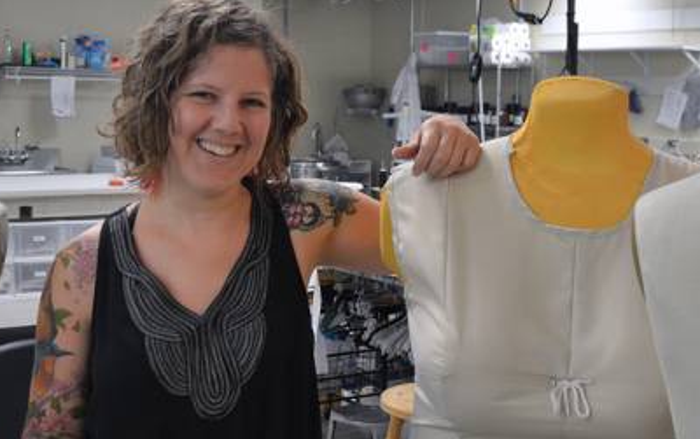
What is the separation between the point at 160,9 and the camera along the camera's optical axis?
66.1 inches

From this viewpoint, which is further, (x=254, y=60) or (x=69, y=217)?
(x=69, y=217)

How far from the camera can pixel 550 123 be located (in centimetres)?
169

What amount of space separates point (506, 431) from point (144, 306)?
20.3 inches

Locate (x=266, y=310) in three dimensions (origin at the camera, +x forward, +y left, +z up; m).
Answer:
(1.60, 0.11, -0.12)

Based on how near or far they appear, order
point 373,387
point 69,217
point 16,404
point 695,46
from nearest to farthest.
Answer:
point 16,404, point 373,387, point 69,217, point 695,46

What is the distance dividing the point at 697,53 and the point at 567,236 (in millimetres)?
7337

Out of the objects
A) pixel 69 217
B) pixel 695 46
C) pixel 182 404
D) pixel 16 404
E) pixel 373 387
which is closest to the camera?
pixel 182 404

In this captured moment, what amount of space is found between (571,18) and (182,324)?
2.98ft

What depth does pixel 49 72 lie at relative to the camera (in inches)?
331

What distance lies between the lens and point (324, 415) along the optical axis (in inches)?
192

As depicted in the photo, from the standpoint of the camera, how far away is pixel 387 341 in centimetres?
431

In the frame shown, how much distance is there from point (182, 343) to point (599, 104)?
26.2 inches

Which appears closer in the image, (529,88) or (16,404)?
(16,404)

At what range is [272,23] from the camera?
1720 millimetres

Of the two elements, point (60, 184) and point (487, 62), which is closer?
point (60, 184)

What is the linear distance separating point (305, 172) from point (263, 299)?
4.49 m

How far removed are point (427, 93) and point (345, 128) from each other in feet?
3.51

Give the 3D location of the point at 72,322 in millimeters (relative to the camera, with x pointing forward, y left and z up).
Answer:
(1616, 371, -139)

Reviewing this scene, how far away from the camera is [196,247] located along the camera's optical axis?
64.4 inches

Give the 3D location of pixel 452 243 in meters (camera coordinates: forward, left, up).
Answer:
(1.67, -0.14, -0.03)

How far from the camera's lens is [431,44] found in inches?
378

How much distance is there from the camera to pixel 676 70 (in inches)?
348
